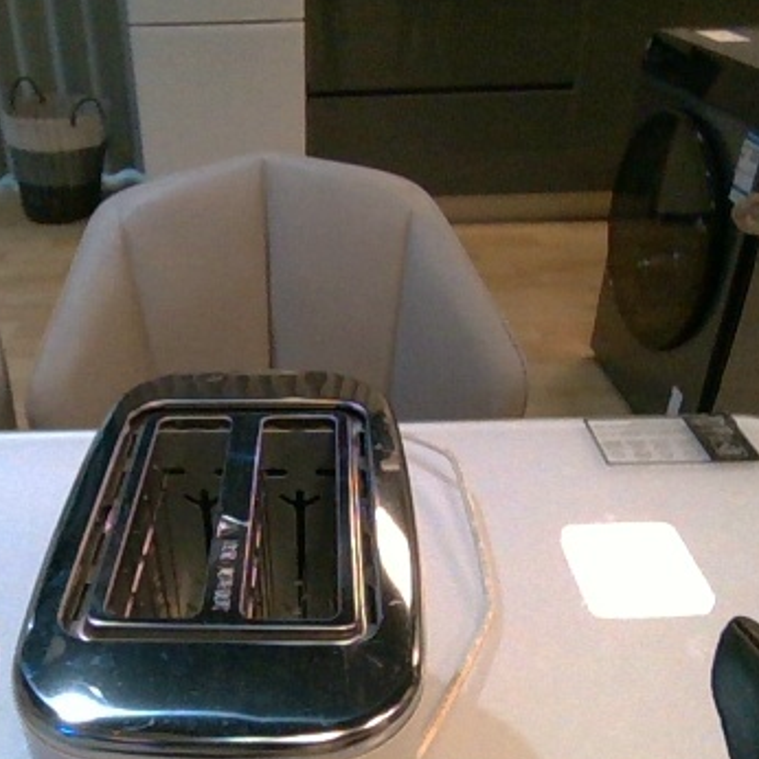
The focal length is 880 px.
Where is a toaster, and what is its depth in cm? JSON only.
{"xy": [220, 665], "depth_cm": 30.0}
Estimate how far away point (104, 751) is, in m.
0.286
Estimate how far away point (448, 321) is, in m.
0.877
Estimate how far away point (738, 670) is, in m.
0.096
